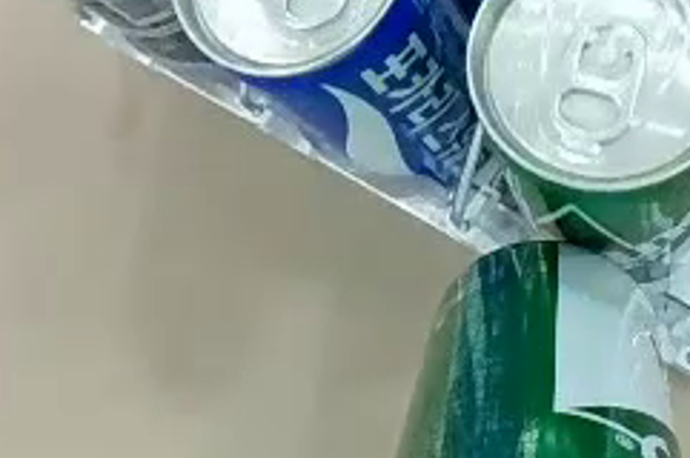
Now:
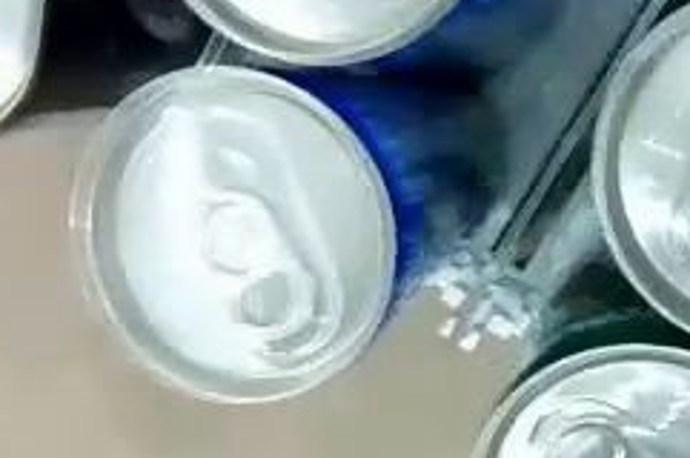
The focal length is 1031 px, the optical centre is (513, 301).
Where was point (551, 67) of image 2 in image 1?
hidden
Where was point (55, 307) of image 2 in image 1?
[95, 286]
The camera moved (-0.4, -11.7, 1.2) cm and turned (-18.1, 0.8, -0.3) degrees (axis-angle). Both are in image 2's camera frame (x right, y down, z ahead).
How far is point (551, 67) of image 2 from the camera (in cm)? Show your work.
Match in image 1: hidden, so can't triangulate
Depth by eye ~ 27.4 cm
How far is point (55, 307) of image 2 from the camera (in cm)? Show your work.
Match in image 1: (95, 286)
Lens distortion: too large to triangulate
Depth by eye ~ 31.8 cm
